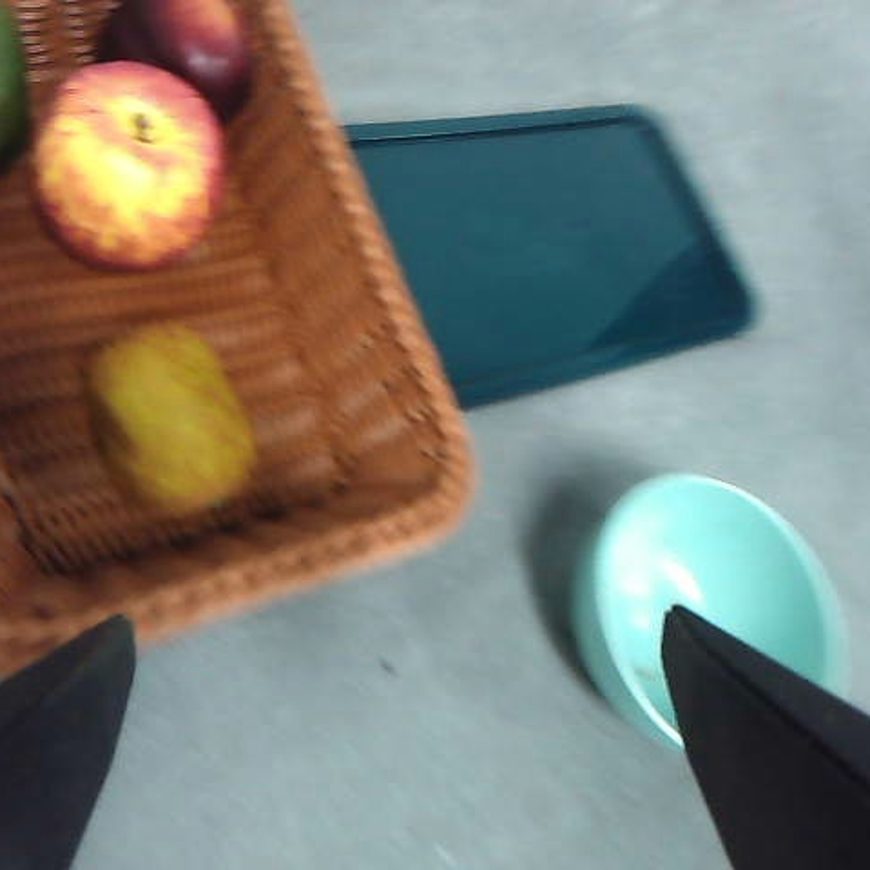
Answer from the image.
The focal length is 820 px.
Lining my fingers up with the apple at 127,149 takes a sideways move of 4in left.
Relative to the gripper, the bowl at 687,539 is on the right.
